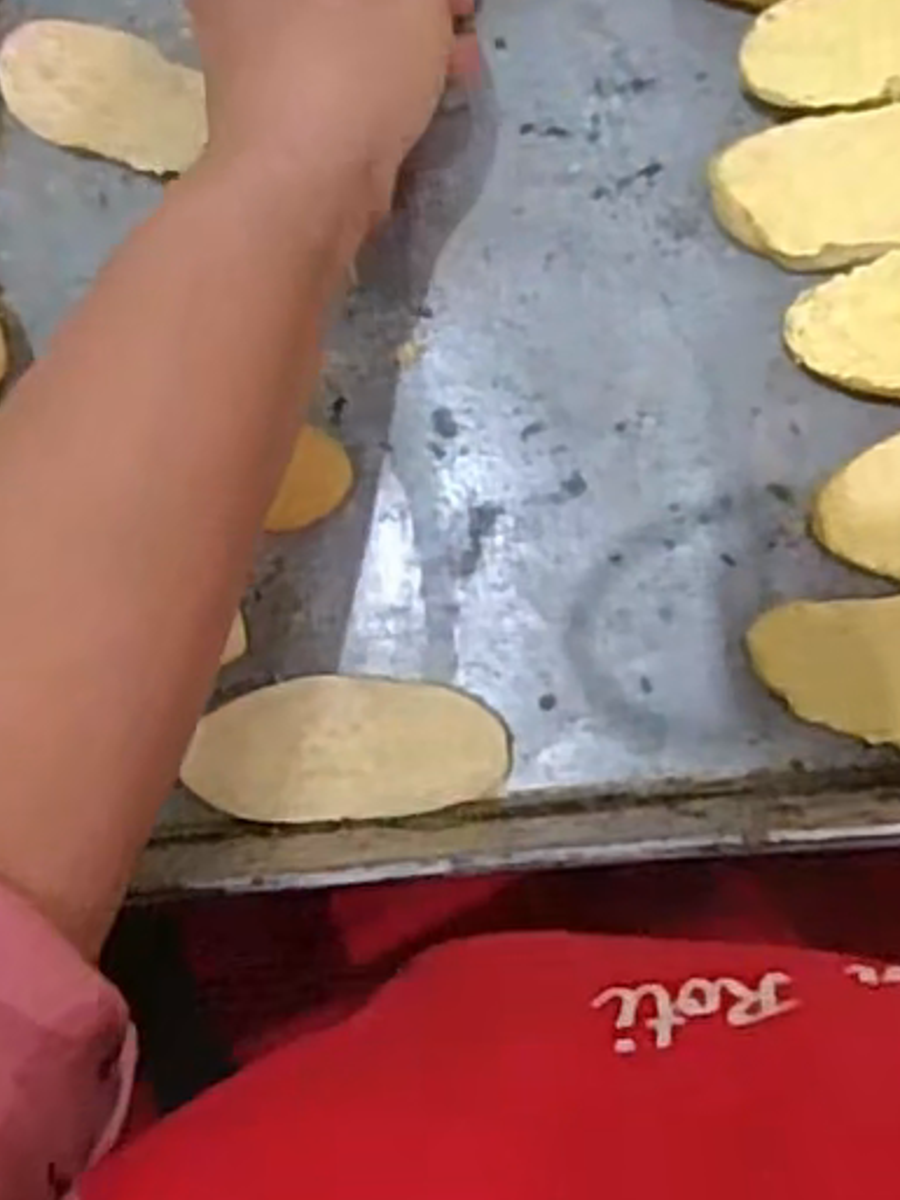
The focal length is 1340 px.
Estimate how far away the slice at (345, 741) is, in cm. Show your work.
Endpoints: (186, 751), (512, 749)
Actual size ≈ 9.5 cm
Apparent size = sqrt((512 - 186)^2 + (751 - 749)^2) = 326 px
Depth = focal length * actual size / apparent size = 1340 * 9.5 / 326 = 39.0 cm
